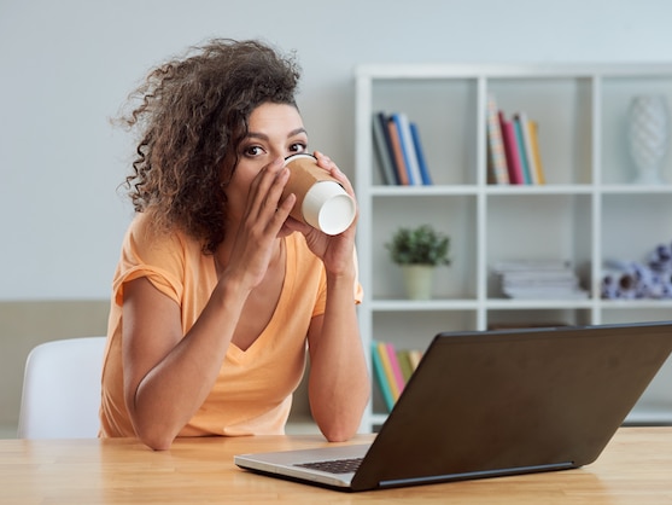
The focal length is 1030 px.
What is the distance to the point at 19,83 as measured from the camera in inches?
148

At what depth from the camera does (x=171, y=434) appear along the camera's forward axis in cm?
138

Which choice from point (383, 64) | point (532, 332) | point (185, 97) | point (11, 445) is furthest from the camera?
point (383, 64)

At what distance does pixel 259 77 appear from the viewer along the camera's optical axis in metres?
1.63

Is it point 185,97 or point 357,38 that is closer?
point 185,97

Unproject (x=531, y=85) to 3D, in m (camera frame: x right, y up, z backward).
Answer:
(0.72, 0.62, -3.80)

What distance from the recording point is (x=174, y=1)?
375 cm

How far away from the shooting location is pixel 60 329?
359 centimetres

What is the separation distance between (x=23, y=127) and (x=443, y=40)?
1.58 meters

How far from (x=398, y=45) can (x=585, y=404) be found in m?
2.81

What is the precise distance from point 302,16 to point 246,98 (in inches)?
89.0

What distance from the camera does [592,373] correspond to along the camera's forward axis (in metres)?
1.11

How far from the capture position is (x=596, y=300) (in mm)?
3589

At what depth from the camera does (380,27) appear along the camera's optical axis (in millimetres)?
3797

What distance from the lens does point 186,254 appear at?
5.28 feet

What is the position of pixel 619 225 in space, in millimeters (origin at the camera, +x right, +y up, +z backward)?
(1061, 102, -3845)

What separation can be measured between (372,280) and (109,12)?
4.51ft

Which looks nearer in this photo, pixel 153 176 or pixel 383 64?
pixel 153 176

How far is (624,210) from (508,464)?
2857mm

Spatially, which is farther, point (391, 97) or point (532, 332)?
point (391, 97)

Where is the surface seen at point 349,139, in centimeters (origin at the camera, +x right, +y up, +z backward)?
(5, 42, -380)

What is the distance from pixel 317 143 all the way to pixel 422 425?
9.17 feet

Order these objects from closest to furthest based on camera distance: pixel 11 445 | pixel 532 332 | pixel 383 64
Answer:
pixel 532 332 < pixel 11 445 < pixel 383 64
